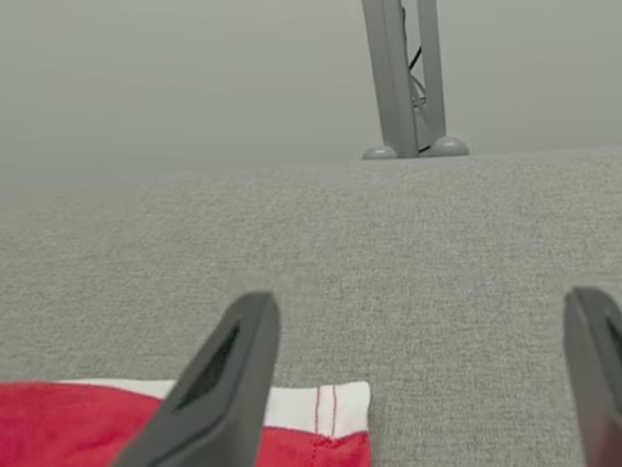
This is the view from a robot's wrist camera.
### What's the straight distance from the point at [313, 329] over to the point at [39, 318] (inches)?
about 5.0 in

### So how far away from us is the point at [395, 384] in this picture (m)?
about 0.254 m

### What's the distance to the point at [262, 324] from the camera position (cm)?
about 10.0 cm

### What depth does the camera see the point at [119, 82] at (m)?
about 0.757 m

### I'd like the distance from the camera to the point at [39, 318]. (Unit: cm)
about 33.2 cm

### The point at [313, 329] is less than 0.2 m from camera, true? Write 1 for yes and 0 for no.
0

